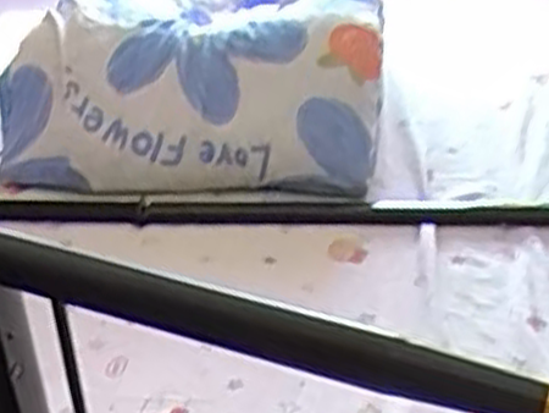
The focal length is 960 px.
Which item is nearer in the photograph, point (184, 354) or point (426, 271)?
point (184, 354)

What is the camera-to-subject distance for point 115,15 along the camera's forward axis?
4.507 ft

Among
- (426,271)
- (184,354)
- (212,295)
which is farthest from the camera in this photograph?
(426,271)

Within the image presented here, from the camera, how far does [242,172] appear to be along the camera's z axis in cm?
127.4

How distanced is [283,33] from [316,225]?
28.4cm

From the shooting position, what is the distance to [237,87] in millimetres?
1263

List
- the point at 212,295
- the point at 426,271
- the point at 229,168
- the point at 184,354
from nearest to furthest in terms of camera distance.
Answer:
1. the point at 212,295
2. the point at 184,354
3. the point at 426,271
4. the point at 229,168

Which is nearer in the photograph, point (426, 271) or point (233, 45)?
point (426, 271)

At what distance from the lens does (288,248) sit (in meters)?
1.19

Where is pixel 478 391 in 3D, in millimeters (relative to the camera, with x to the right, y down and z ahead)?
(91, 83, 428)

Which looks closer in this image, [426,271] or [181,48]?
[426,271]

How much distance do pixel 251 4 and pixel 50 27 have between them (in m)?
0.33

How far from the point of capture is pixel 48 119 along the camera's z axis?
131.8 cm

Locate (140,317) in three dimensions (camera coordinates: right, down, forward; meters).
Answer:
(-0.067, 0.055, 0.479)

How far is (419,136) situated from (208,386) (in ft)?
2.06

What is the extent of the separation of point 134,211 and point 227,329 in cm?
80.1

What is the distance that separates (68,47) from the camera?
132.6 centimetres

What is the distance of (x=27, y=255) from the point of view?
1.658ft

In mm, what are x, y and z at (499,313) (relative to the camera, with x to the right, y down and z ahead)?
(255, 121, 1092)

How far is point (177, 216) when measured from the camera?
124.0 cm

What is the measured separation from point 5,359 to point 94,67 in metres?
0.79

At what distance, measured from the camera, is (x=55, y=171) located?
1.29 m

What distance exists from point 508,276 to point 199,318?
0.74m
